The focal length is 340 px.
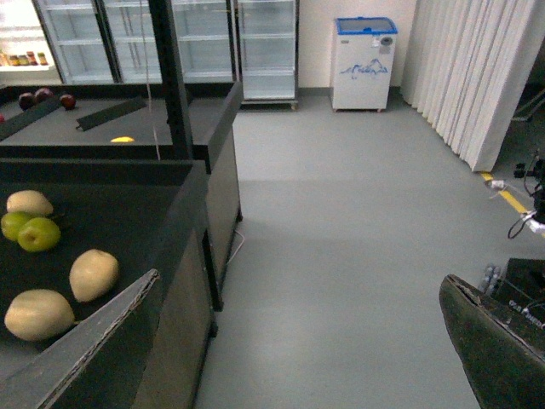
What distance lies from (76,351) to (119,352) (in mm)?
11

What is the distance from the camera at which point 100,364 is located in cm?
7.0

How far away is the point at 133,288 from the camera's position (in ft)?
0.28

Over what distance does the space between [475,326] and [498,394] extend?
1.5cm

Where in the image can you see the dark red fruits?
[43,95]

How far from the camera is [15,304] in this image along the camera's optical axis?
54.4 centimetres

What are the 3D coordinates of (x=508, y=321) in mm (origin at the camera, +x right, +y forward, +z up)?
(53, 76, -26)

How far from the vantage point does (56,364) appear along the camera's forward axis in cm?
6.5

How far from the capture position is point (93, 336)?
0.233ft

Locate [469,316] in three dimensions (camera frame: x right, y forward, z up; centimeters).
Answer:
(5.0, 8.6, -2.7)

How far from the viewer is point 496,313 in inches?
3.11

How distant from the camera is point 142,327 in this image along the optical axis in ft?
0.28

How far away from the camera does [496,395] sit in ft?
0.26
